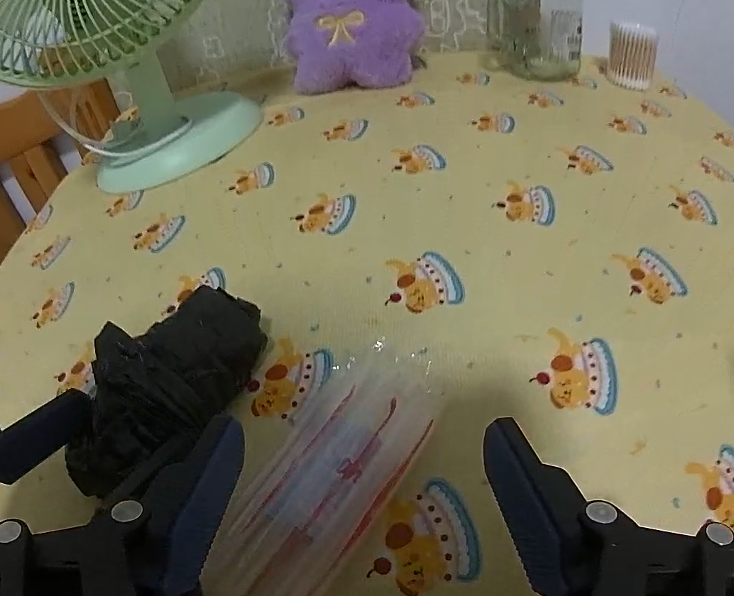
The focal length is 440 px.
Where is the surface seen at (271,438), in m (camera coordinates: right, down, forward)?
(-0.036, 0.053, 0.156)

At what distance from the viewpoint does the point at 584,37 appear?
0.424 metres

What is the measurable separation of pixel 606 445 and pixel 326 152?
10.31 inches

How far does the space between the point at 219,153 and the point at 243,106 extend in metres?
0.070

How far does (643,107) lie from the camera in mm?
326

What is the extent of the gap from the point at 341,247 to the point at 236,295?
59 mm

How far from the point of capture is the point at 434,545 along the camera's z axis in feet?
0.397

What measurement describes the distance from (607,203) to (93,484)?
293 millimetres

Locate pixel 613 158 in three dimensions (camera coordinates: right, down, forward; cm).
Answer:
(17.3, -9.9, 26.2)

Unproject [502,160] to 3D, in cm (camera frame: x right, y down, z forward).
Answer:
(8.9, -9.1, 27.0)

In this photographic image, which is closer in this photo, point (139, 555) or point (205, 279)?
point (139, 555)

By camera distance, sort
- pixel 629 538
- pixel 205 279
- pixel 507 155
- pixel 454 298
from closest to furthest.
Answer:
pixel 629 538, pixel 454 298, pixel 205 279, pixel 507 155

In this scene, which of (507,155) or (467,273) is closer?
(467,273)

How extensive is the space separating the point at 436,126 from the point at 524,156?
7.7 centimetres

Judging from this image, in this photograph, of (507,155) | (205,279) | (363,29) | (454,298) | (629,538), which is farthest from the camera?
(363,29)

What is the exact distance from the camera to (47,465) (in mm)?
154

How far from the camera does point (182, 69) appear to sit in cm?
47.0

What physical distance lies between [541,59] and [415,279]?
12.38 inches

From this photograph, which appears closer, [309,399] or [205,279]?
[309,399]

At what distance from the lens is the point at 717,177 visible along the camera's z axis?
239mm

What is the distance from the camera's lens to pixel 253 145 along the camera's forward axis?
33.9 centimetres

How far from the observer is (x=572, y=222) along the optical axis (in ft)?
0.719

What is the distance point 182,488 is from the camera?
7.9 centimetres
